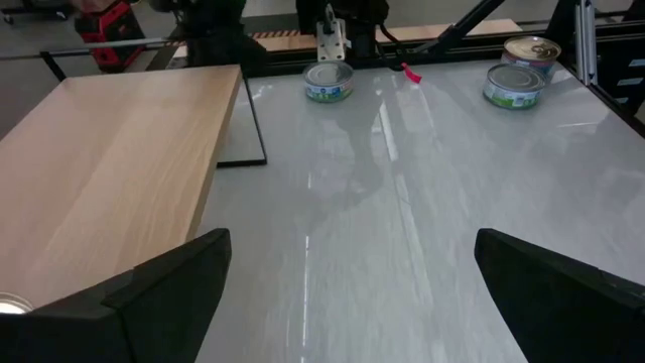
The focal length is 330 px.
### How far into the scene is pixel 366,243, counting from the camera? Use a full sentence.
The estimated depth of pixel 366,243 from the camera is 365 millimeters.

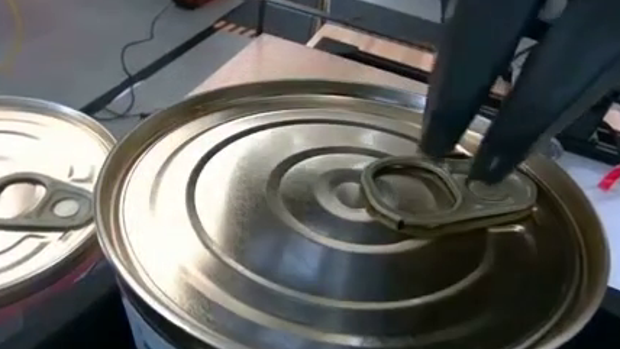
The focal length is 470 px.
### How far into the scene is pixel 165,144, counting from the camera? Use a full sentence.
The estimated depth of pixel 165,144 from the camera is 91 millimeters.

